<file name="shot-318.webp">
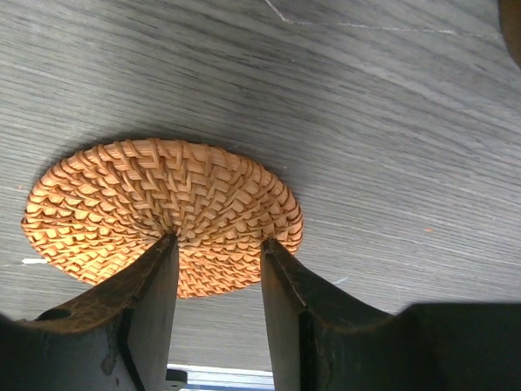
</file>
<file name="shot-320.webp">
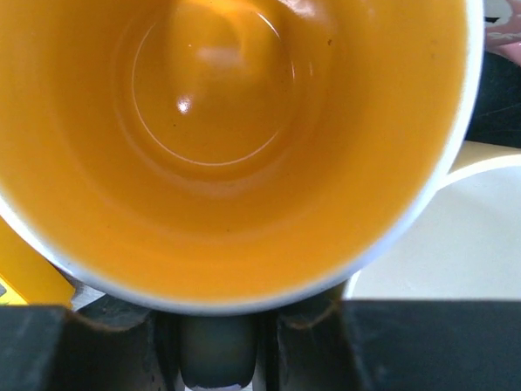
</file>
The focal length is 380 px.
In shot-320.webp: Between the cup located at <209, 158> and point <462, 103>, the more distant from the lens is the cup located at <209, 158>.
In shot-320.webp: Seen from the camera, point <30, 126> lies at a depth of 3 inches.
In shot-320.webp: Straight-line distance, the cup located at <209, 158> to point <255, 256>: 3 inches.
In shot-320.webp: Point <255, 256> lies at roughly 3 inches from the camera.
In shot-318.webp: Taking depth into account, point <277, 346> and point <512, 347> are 3 inches apart.
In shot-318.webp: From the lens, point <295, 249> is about 6 inches away.
